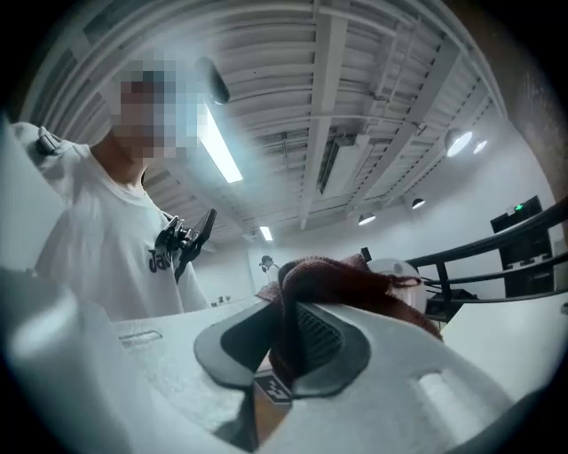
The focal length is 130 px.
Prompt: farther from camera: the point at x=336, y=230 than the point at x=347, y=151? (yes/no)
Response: Yes

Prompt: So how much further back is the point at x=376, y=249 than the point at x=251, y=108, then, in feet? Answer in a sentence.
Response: The distance from the camera to the point at x=376, y=249 minus the distance to the point at x=251, y=108 comes out to 10.4 feet.

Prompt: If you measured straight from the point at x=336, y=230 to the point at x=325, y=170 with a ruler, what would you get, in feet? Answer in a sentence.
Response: The 3D distance between the point at x=336, y=230 and the point at x=325, y=170 comes to 9.5 feet.

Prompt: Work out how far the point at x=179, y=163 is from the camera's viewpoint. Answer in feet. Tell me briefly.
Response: The point at x=179, y=163 sits 4.4 feet from the camera.

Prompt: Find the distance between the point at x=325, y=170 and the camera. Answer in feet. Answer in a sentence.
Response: The camera is separated from the point at x=325, y=170 by 8.4 feet.

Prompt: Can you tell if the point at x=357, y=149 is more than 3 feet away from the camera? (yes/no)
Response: Yes

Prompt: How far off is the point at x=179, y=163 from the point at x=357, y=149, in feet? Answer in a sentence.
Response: The distance from the point at x=357, y=149 to the point at x=179, y=163 is 8.4 feet.

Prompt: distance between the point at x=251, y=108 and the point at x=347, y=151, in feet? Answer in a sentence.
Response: From the point at x=251, y=108 to the point at x=347, y=151 it is 4.9 feet.

